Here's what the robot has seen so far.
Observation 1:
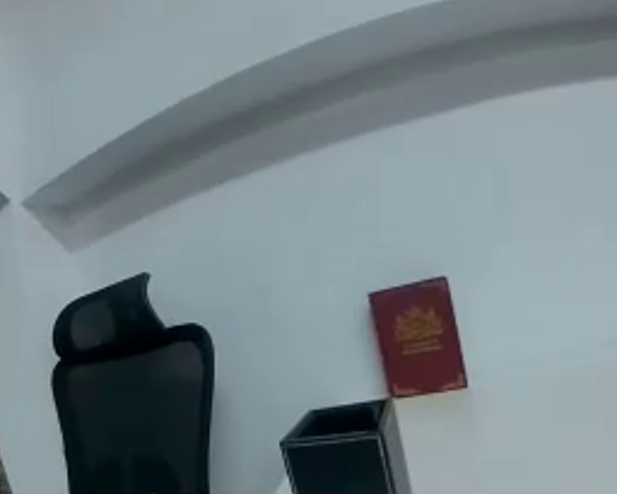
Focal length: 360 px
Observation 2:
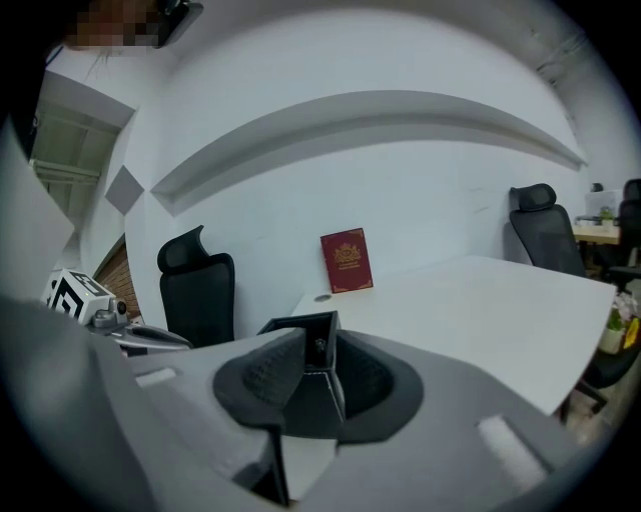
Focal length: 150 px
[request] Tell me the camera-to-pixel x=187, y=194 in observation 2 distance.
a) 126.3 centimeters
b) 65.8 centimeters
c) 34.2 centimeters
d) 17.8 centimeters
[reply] b)
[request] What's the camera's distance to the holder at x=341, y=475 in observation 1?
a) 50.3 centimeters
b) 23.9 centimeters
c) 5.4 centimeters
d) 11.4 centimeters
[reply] b)
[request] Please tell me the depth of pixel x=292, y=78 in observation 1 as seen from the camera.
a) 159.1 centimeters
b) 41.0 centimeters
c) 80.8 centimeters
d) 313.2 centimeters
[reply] c)
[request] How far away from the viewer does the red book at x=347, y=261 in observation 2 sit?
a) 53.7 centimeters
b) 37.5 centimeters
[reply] a)
